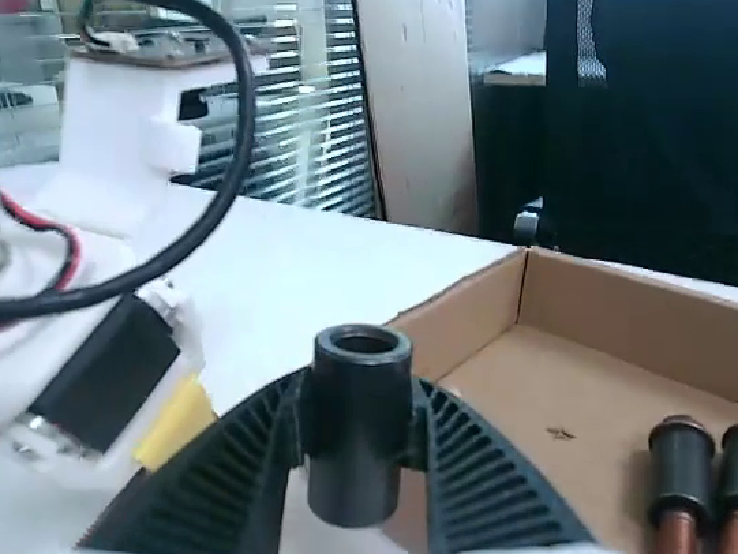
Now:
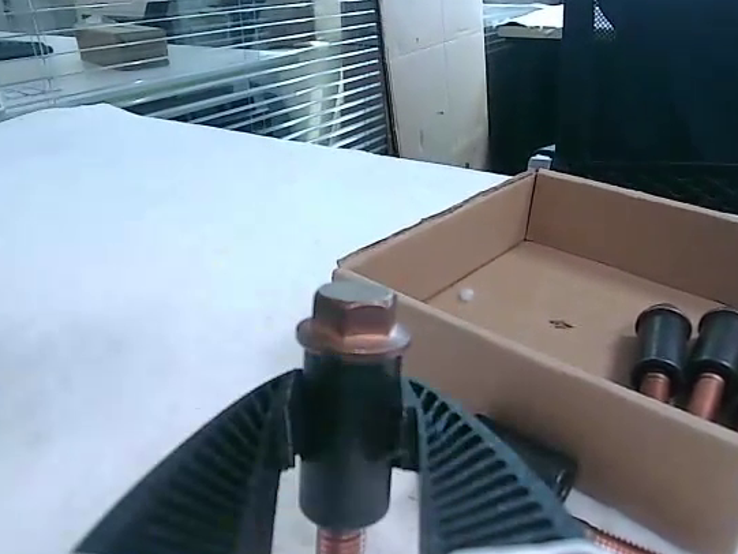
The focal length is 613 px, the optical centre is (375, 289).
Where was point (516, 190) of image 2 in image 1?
[505, 271]
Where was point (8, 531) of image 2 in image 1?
out of view
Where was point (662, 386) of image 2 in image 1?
[687, 530]
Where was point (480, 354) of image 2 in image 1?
hidden
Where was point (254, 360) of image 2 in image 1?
hidden
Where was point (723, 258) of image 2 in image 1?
out of view
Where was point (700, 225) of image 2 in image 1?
[711, 316]
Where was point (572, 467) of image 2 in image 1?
out of view
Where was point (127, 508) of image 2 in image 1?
on the gripper
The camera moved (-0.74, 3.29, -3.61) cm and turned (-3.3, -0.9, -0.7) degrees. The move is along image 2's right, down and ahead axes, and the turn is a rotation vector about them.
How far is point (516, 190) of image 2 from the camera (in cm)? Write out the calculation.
In image 1: (505, 271)
Lens distortion: small
Corrected for the turn = (505, 271) rotated by (3.3, 0.9, 0.7) degrees = (516, 237)
Parallax in y = 237 − 190 = 47 px
Pixels from centre = 237 − 289 = -52 px
Depth = (focal length × move down − pixels from centre × move ahead) ÷ parallax = (613 × 3.29 − (-52) × (-3.61)) ÷ 47 = (2016.77 − 187.72) ÷ 47 = 1829.05 ÷ 47 = 38.9 cm
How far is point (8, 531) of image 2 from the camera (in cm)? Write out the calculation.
In image 1: out of view, so can't triangulate
Depth ≈ 21.3 cm
